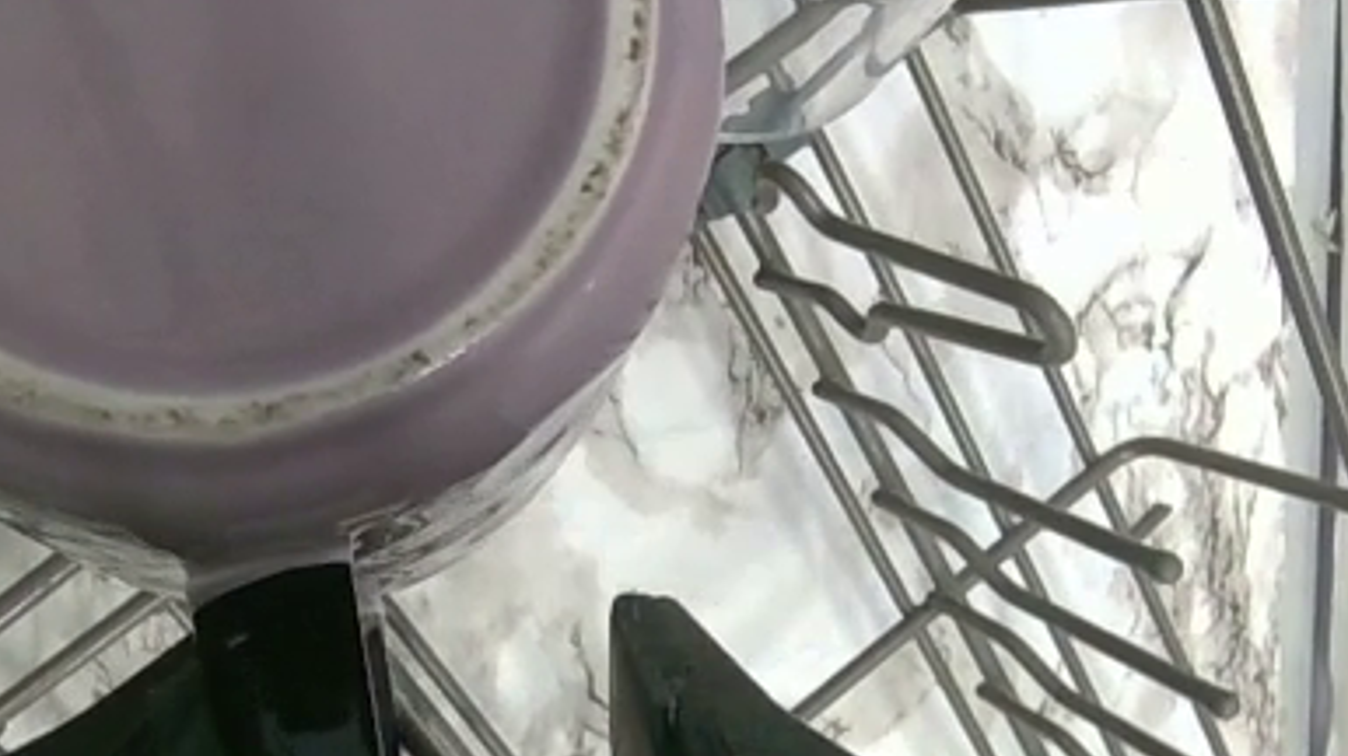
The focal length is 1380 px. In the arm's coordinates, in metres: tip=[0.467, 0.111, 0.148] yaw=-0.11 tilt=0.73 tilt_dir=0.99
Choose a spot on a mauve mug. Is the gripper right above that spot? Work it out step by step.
Mauve mug: pixel (197, 36)
Where the gripper would land: (214, 408)
Error right in the image ≈ -0.027 m
Error up in the image ≈ 0.060 m
Image right, in the arm's axes = (cos(yaw), sin(yaw)) = (cos(-0.11), sin(-0.11)) = (0.994, -0.110)
Image up, in the arm's axes = (-sin(yaw), cos(yaw)) = (0.110, 0.994)
Move = error right × image right + error up × image up = -0.027 × (0.994, -0.110) + 0.060 × (0.110, 0.994) = (-0.020, 0.063) m
Goal = tip + move = (0.467, 0.111) + (-0.020, 0.063) = (0.447, 0.174) m
Distance to move = √((-0.020)² + 0.063²) = 0.066 m
Lined up (within 0.02 m)? 0.066 ≥ 0.02, so no
